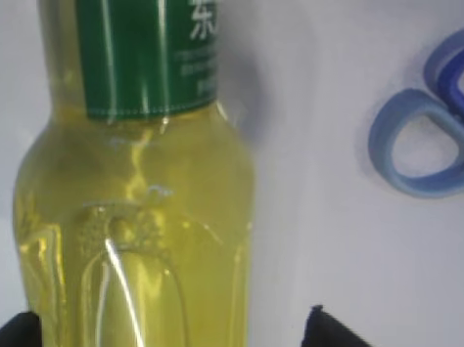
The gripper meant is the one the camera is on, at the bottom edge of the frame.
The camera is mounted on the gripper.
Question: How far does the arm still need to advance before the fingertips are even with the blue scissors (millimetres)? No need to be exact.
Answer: 41mm

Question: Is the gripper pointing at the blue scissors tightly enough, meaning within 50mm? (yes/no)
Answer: No

